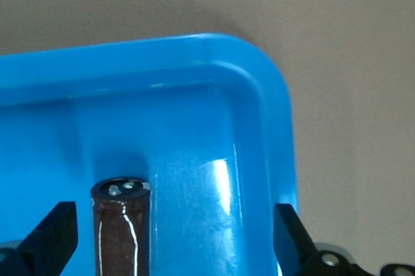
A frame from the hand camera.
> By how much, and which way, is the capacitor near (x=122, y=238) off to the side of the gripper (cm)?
Left: 2.6 cm
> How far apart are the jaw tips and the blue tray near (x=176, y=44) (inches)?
3.4 in
